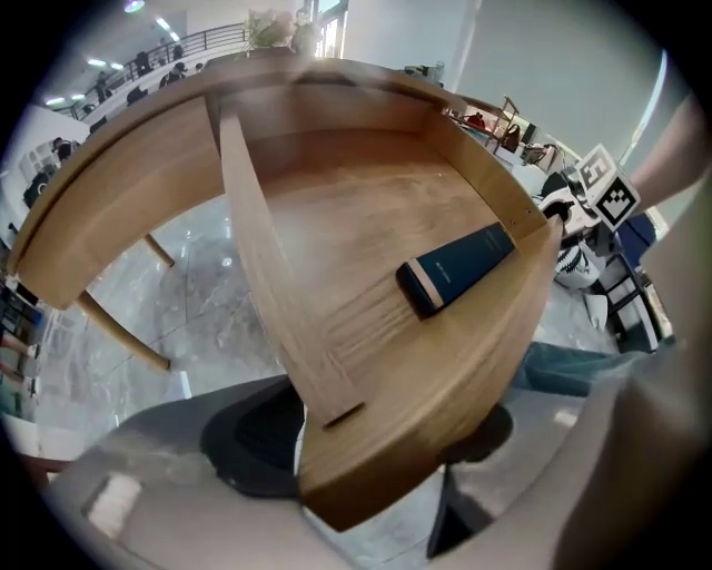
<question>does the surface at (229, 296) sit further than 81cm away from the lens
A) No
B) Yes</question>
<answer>A</answer>
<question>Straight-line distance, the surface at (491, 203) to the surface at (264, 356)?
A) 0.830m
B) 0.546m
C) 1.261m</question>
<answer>B</answer>
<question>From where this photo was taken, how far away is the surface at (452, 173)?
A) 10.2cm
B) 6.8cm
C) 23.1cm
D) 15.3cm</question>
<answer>C</answer>
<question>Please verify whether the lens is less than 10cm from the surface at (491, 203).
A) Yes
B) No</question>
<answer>B</answer>
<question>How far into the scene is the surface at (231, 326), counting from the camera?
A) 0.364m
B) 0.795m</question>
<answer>A</answer>
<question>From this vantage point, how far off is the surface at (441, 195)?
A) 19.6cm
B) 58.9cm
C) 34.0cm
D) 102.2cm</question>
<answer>A</answer>
